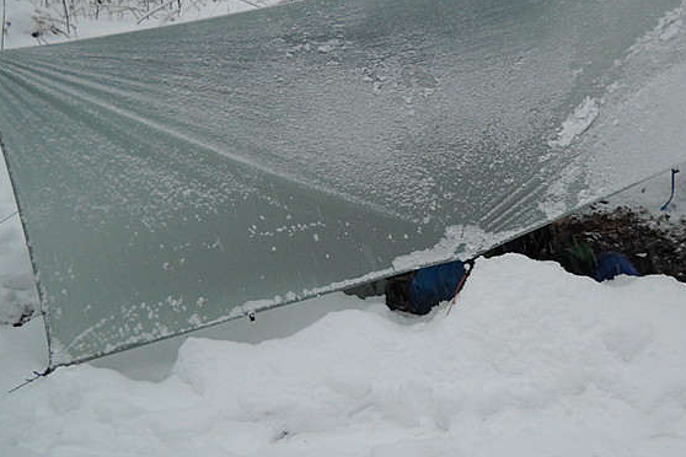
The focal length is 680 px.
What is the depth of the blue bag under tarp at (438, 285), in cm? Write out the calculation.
Opposite edges: (409, 282), (462, 282)
True span ≈ 18.0 cm
Apparent span = 462 - 409 = 53 px
Distance from the camera = focal length · true span / apparent span = 680 · 18.0 / 53 = 230.9 cm
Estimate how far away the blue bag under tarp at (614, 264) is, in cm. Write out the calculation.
Opposite edges: (594, 276), (637, 270)
True span ≈ 15.3 cm
Apparent span = √((637 - 594)² + (276 - 270)²) = 43 px
Distance from the camera = focal length · true span / apparent span = 680 · 15.3 / 43 = 242.0 cm
